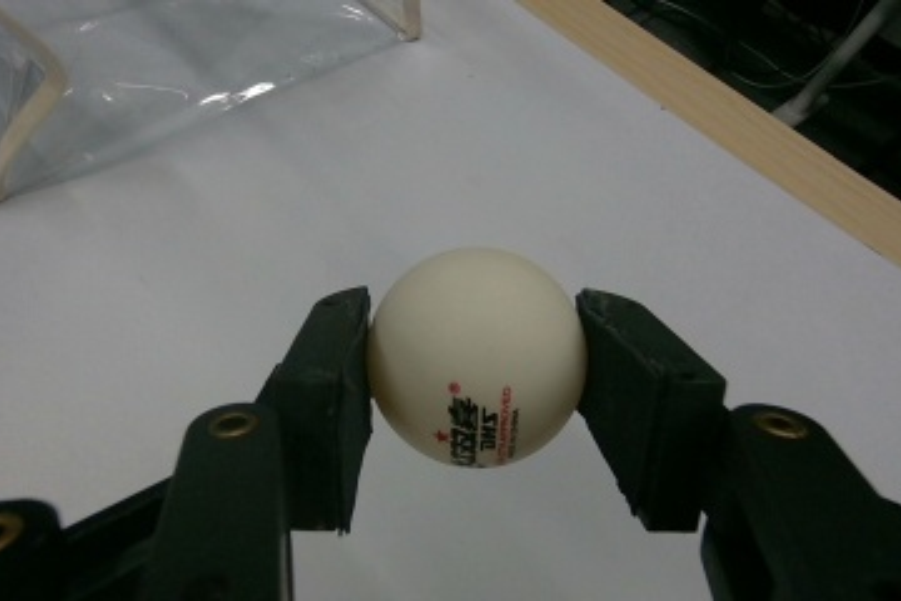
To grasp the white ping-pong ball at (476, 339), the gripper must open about 3 centimetres.
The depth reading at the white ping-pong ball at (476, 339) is 8 centimetres.
